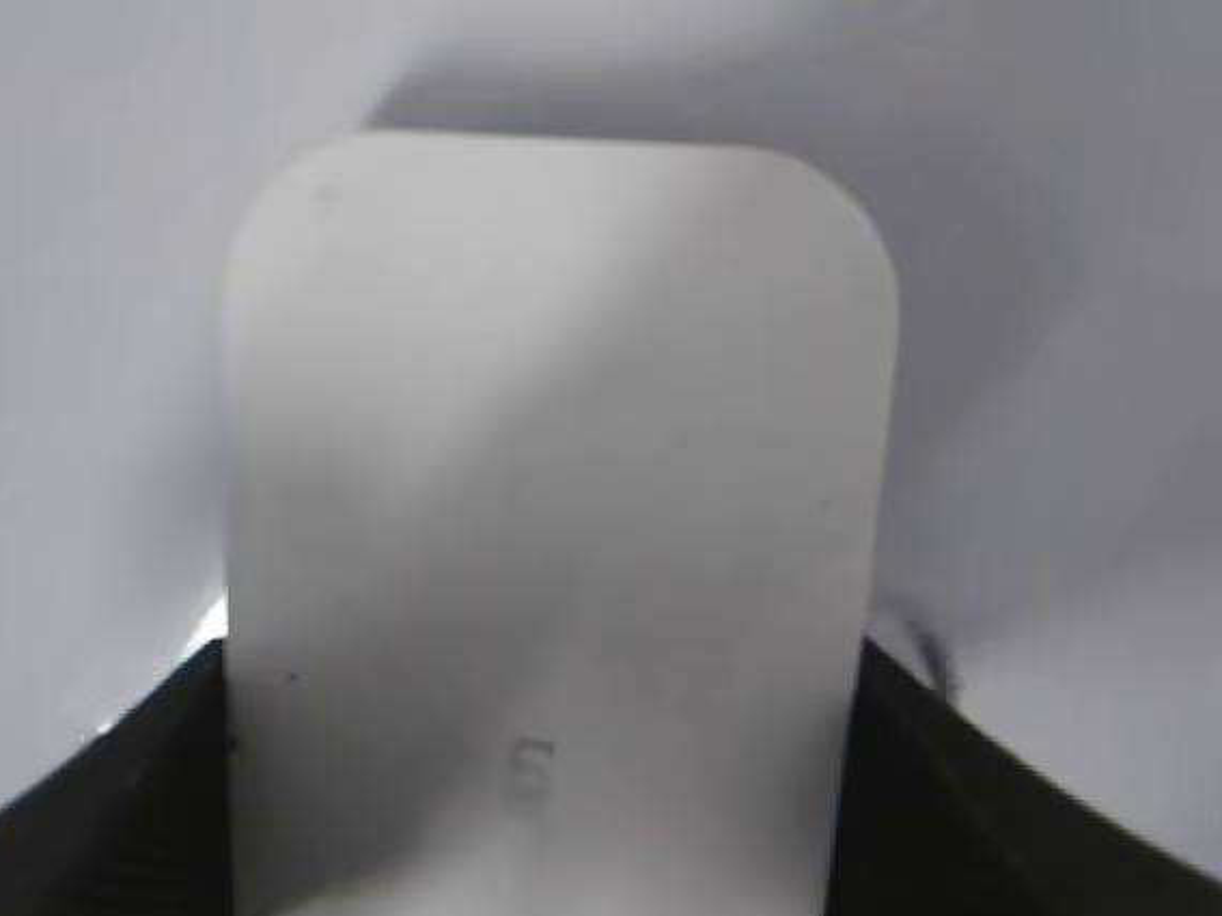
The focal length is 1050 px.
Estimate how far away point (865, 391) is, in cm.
9.4
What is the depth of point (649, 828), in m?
0.104
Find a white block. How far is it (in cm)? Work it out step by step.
Location: (542, 585)
Edge pixels: (229, 583), (869, 583)
Span in pixels = 869 - 229 = 640 px
Real span ~ 6.0 cm
Depth = focal length * real span / span in pixels = 1050 * 6.0 / 640 = 9.8 cm
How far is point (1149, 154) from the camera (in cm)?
12.4
